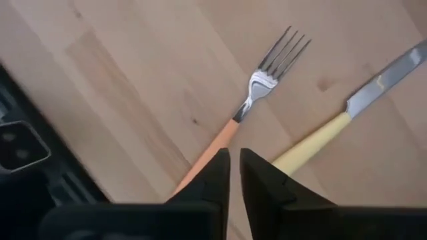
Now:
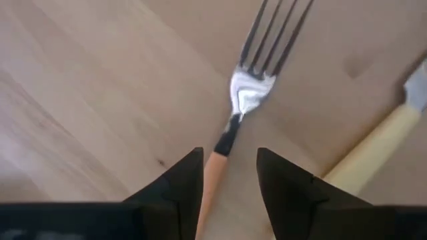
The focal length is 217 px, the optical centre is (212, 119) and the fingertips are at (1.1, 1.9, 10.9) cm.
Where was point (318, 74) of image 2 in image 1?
[303, 84]
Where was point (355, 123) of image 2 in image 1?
[317, 117]
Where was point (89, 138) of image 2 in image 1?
[149, 96]
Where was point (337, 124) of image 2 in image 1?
[307, 115]
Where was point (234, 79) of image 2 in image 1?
[252, 76]
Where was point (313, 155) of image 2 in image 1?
[289, 131]
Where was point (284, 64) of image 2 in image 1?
[285, 74]
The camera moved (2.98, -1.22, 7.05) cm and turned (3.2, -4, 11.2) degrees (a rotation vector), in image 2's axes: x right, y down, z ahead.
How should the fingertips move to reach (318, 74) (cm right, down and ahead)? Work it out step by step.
In image 1: (303, 84)
Lens distortion: small
With the camera's turn undone = (303, 84) rotated by (-3.2, 4, -11.2) degrees = (313, 77)
Parallax in x = 313 - 318 = -5 px, too small to triangulate
Depth by eye: about 10.8 cm
Right of the camera = (x - centre x) * depth / focal length = (318 - 212) * 10.8 / 217 = 5.3 cm
Down from the camera = (y - centre y) * depth / focal length = (74 - 119) * 10.8 / 217 = -2.2 cm
From the fingertips = (right, down, depth) - fingertips = (5.3, -2.2, 10.8) - (1.1, 1.9, 10.9) = (4.2, -4.1, -0.1) cm
Between the fingers? no
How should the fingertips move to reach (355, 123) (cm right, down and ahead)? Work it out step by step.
In image 1: (317, 117)
Lens distortion: small
With the camera's turn undone = (317, 117) rotated by (-3.2, 4, -11.2) degrees = (335, 107)
Parallax in x = 335 - 355 = -20 px
Pixels from centre = 335 - 212 = 123 px
Depth = (focal length * move right - pixels from centre * move ahead) / parallax = (217 * 2.98 - 123 * 7.05) / (-20) = (646.66 - 867.15) / (-20) = -220.49 / (-20) = 11.0 cm
Right of the camera: about 7.4 cm
Down from the camera: about 0.2 cm
From the fingertips = (right, down, depth) - fingertips = (7.4, 0.2, 11.0) - (1.1, 1.9, 10.9) = (6.3, -1.7, 0.1) cm
Between the fingers? no
